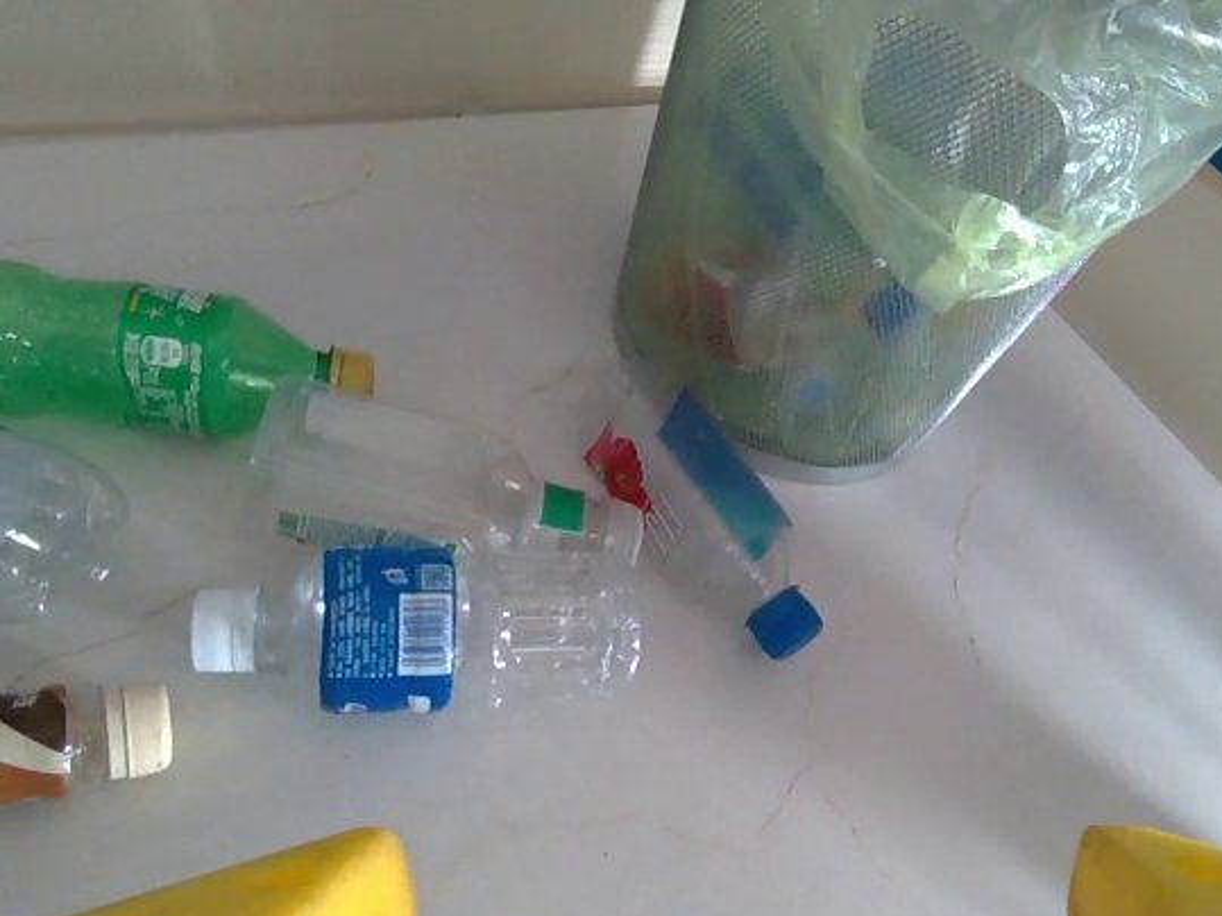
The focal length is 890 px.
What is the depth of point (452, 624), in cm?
32.5
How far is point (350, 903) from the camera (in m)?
0.08
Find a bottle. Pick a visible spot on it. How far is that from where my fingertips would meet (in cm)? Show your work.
Where the fingertips would meet: pixel (741, 874), depth ≈ 9.4 cm
Bottle: pixel (119, 352), depth ≈ 34.6 cm
Ahead = object depth - fingertip depth = 34.6 - 9.4 = 25.2 cm
Right of the fingertips ≈ -24.0 cm
Down from the fingertips ≈ -10.9 cm
Straight-line distance = √(ahead² + right² + down²) = √(25.2² + (-24.0)² + (-10.9)²) = 36.5 cm
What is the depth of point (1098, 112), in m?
0.31
